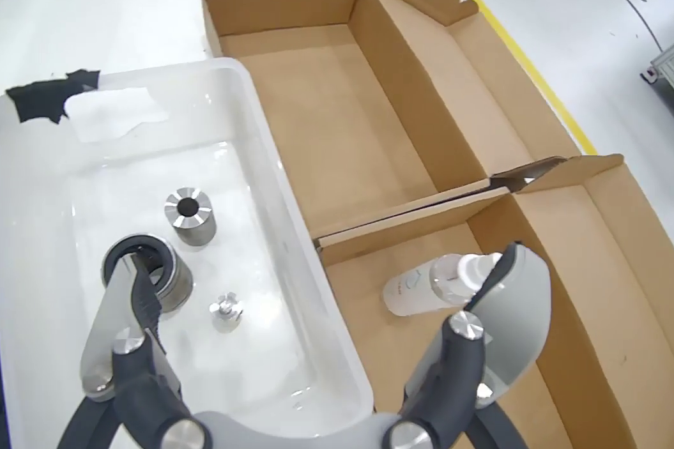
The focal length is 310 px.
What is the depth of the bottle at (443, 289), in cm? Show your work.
Real span ≈ 3.8 cm
Opposite edges: (438, 257), (447, 307)
Apparent span = √((447 − 438)² + (307 − 257)²) = 51 px
Depth = focal length × real span ÷ apparent span = 310 × 3.8 ÷ 51 = 23.1 cm
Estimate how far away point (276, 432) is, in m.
0.255
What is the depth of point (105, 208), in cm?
29.2
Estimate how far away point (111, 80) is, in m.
0.231
